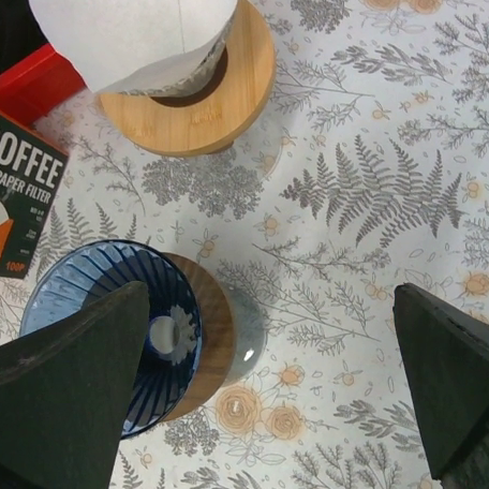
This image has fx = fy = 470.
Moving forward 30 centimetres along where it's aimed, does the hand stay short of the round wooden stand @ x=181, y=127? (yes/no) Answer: no
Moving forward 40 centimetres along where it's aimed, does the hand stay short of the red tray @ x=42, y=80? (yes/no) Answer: no
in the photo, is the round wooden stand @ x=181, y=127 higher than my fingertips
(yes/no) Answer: yes
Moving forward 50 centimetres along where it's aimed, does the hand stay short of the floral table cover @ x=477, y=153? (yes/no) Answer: no
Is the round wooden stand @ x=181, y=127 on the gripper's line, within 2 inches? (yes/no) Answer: no
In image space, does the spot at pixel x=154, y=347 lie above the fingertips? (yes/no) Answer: no
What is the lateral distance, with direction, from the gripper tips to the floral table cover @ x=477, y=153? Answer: right by 17.9 centimetres
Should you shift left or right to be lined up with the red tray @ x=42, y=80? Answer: left
